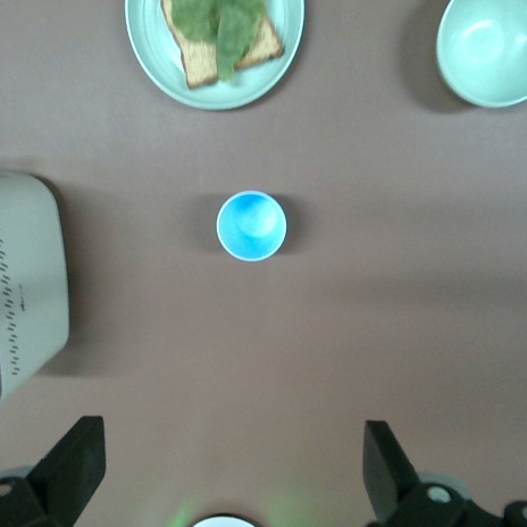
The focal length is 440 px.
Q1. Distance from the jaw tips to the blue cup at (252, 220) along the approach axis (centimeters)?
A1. 40.4 centimeters

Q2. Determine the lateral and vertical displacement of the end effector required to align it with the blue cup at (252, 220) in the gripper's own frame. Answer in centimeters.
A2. 0.3 centimeters left and 9.9 centimeters up

